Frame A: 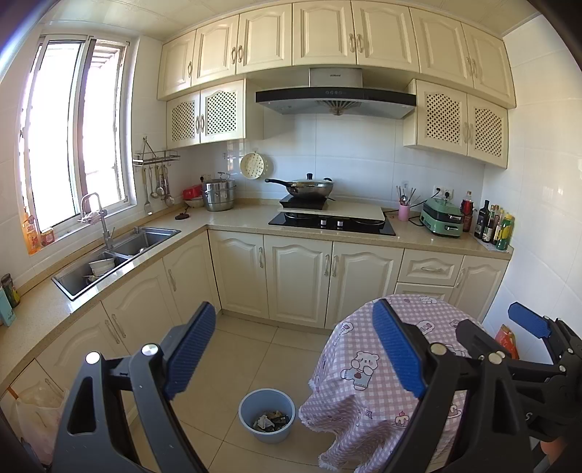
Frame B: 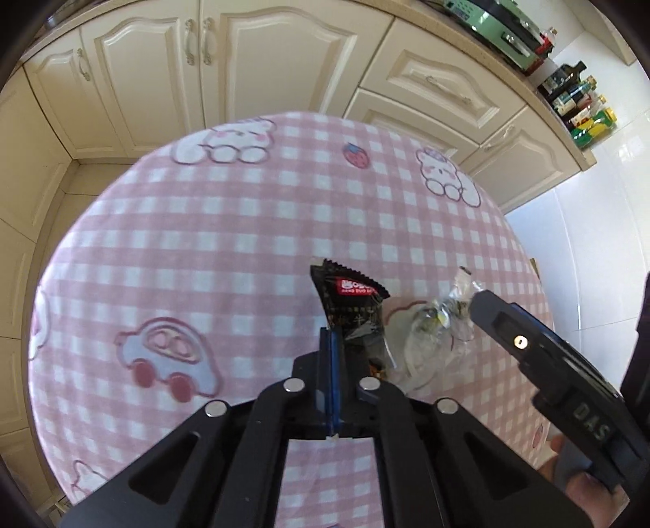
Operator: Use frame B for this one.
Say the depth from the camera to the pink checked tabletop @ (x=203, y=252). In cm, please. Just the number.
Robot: 14
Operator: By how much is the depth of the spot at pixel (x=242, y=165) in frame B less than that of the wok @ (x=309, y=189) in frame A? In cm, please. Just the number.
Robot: 120
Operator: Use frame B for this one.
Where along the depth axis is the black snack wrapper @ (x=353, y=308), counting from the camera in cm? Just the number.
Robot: 13
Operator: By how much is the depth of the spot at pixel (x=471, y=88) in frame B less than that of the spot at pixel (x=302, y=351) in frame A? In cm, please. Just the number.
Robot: 98
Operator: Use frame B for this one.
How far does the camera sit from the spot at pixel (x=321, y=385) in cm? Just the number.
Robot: 8
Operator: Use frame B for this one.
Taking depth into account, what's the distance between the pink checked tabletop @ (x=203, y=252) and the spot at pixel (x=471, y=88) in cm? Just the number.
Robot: 66
